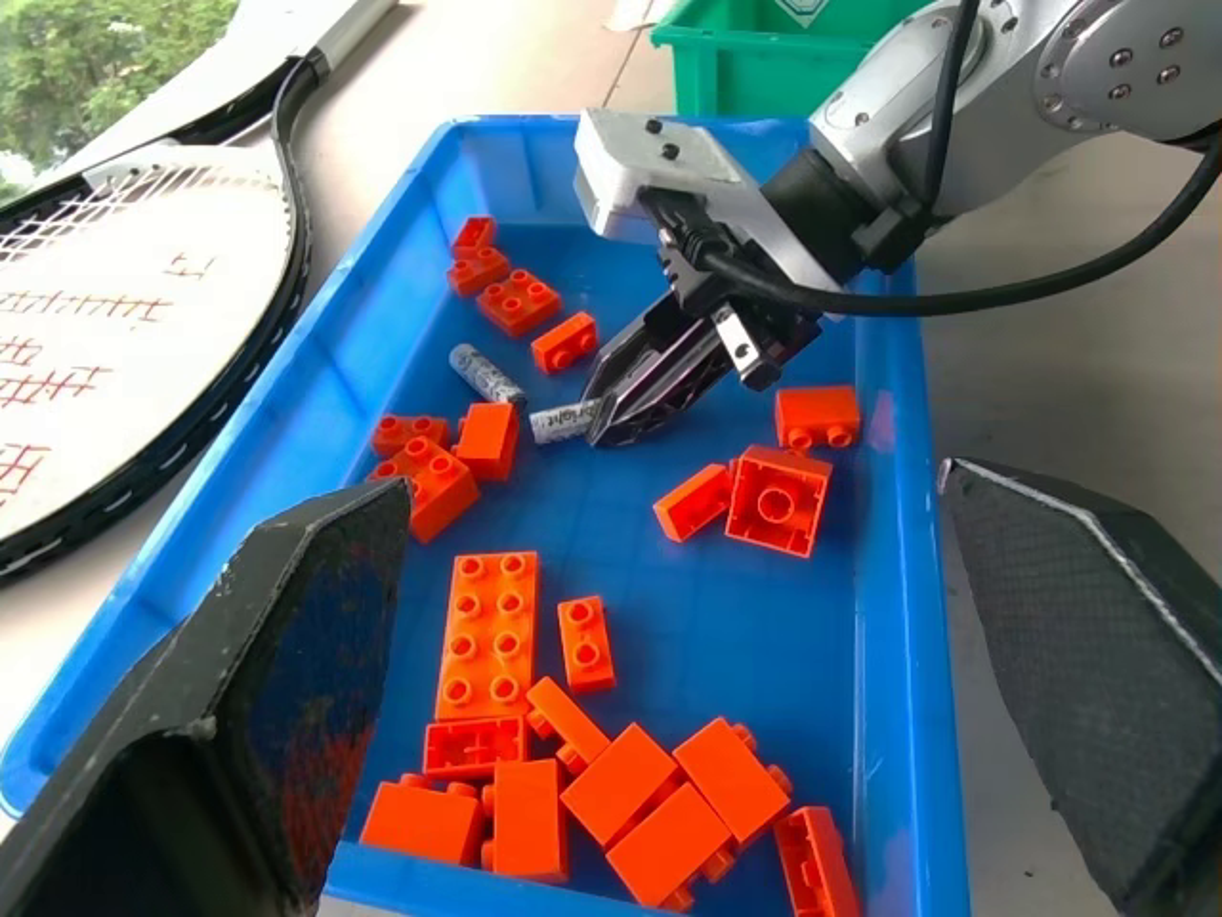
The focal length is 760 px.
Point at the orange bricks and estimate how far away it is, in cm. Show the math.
Position in the image: (493, 631)
Edges: (445, 631), (534, 641)
Apparent span = √((534 − 445)² + (641 − 631)²) = 90 px
Actual span ≈ 3.1 cm
Distance = focal length × actual span / apparent span = 760 × 3.1 / 90 = 26.2 cm
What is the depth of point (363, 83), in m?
0.580
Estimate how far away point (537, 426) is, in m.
0.302
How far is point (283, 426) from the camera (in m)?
0.269
